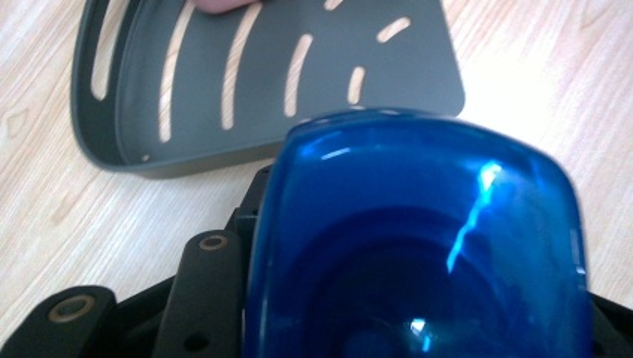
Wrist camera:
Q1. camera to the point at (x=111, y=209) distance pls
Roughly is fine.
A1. 20 centimetres from the camera.

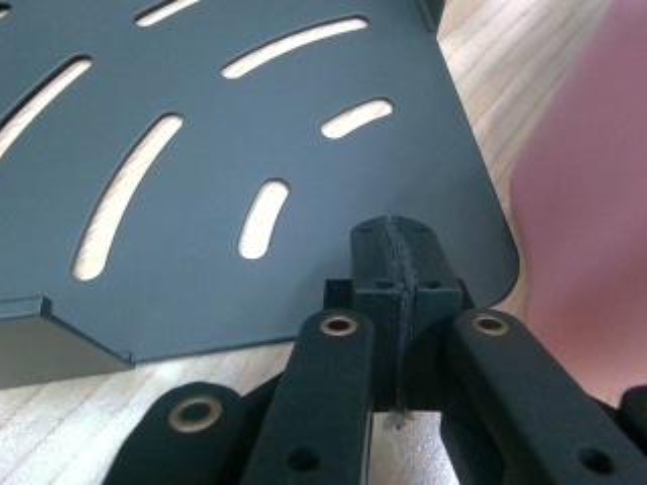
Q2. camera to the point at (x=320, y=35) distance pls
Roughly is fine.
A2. 16 centimetres from the camera.

